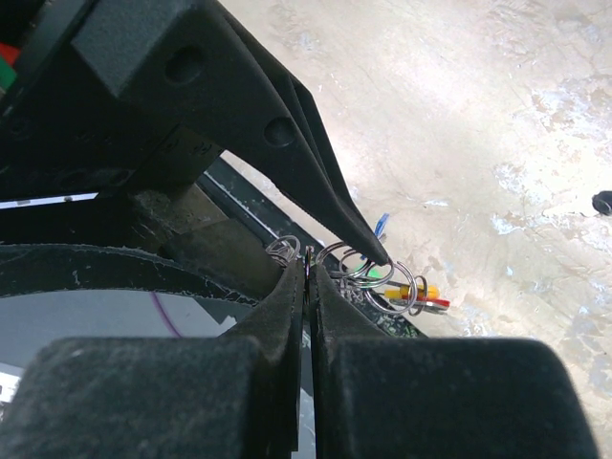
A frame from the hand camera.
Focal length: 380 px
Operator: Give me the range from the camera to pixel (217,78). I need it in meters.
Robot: 0.075
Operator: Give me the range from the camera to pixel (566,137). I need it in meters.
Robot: 0.377
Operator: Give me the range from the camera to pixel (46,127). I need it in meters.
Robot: 0.074
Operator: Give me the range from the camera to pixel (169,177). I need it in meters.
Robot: 0.135
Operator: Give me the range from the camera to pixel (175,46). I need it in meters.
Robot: 0.062
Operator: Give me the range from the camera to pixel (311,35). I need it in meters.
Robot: 0.456
